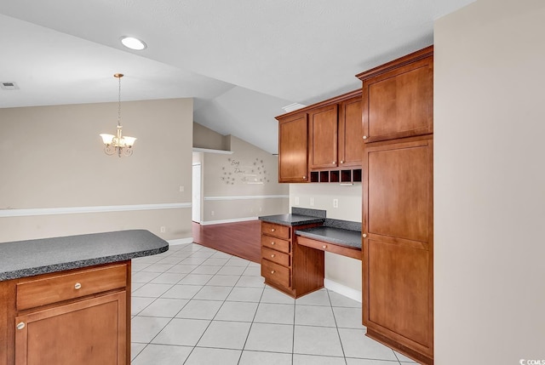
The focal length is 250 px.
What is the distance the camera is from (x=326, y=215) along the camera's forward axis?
327 centimetres

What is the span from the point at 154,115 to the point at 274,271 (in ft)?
13.5

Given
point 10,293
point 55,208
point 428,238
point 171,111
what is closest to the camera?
point 10,293

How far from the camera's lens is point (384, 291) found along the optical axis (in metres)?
2.06

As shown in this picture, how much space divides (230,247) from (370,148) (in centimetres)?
402

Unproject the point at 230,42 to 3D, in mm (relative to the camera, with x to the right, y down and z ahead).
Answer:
(-318, -1062, 1902)

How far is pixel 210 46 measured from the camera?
196 cm

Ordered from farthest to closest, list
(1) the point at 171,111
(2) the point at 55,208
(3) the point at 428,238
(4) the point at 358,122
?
(1) the point at 171,111
(2) the point at 55,208
(4) the point at 358,122
(3) the point at 428,238

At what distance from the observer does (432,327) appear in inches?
69.8

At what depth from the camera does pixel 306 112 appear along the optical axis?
3.14 meters

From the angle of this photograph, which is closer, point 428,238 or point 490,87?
point 490,87

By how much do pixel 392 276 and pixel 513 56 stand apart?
5.23ft

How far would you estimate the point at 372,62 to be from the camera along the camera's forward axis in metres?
2.21

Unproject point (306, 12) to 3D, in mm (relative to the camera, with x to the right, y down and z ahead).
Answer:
(209, -1056, 1562)

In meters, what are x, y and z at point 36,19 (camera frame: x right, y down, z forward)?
(-1.58, -1.09, 1.68)

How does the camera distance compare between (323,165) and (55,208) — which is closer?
(323,165)

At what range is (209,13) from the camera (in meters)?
1.57

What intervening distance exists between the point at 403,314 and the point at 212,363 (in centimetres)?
149

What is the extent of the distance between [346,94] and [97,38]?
224 cm

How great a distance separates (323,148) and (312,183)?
0.59m

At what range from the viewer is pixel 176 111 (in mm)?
5492

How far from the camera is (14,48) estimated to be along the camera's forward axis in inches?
103

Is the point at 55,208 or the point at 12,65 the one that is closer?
the point at 12,65
